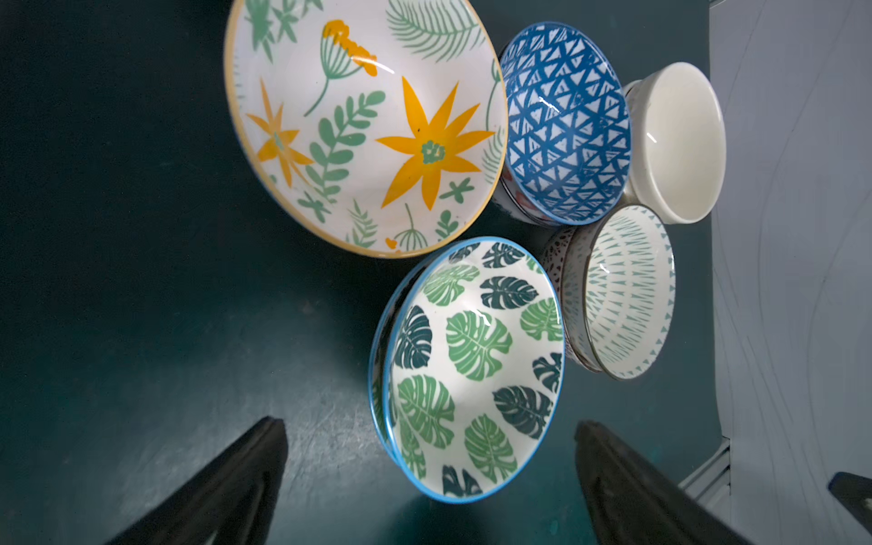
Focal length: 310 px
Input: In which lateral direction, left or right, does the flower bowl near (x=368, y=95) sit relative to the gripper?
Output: left
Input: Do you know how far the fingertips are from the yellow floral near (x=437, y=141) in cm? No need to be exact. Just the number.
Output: 14
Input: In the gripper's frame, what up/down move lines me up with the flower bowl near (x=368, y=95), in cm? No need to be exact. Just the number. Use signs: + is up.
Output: 9
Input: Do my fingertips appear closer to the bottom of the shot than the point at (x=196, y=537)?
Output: no
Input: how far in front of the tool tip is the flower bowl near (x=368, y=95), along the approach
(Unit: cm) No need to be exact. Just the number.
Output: 12
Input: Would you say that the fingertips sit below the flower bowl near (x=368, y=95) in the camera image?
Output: yes
